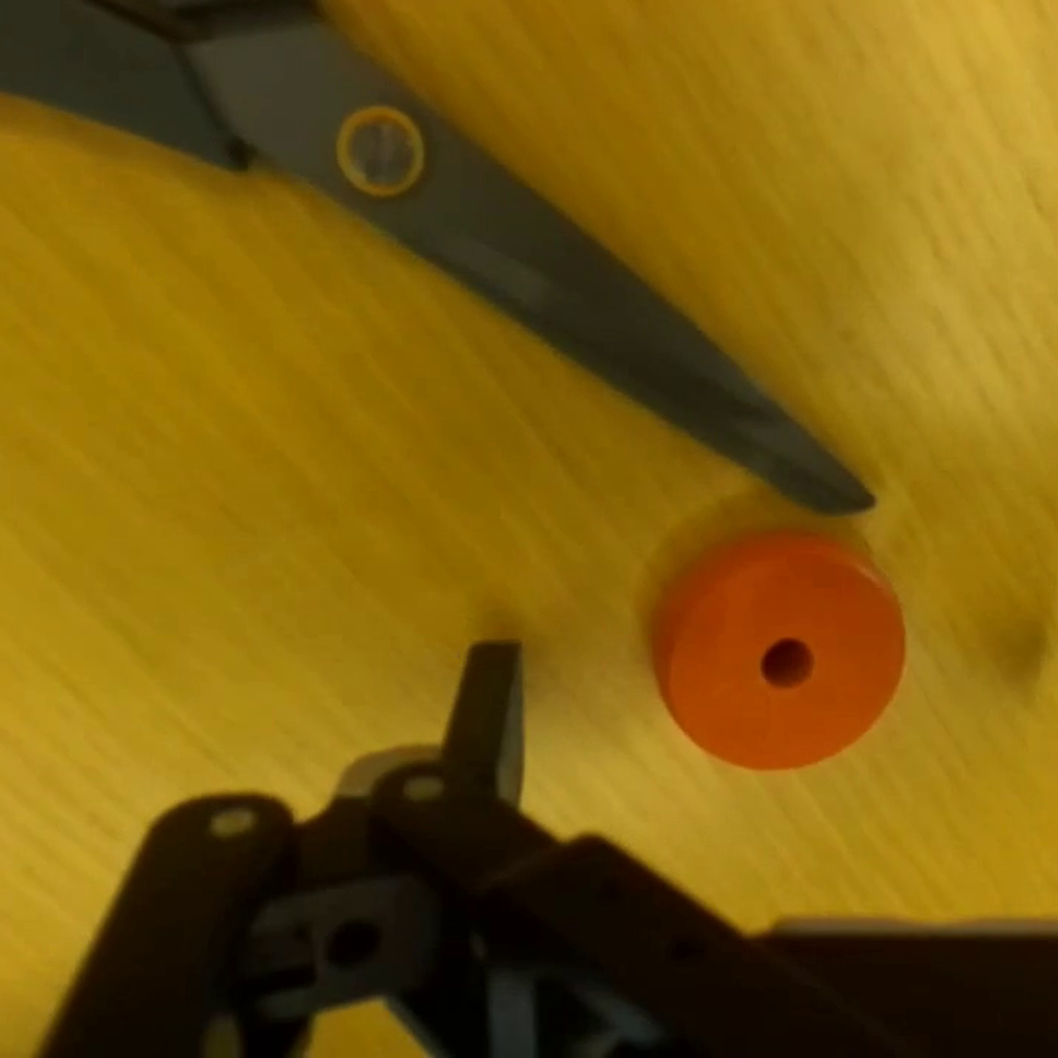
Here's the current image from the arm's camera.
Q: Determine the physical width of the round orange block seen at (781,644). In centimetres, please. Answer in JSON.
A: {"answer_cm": 3.7}
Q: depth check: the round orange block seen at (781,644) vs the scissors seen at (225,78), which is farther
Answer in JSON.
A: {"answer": "round orange block"}
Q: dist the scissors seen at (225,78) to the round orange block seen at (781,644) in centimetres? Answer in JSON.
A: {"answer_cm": 10.6}
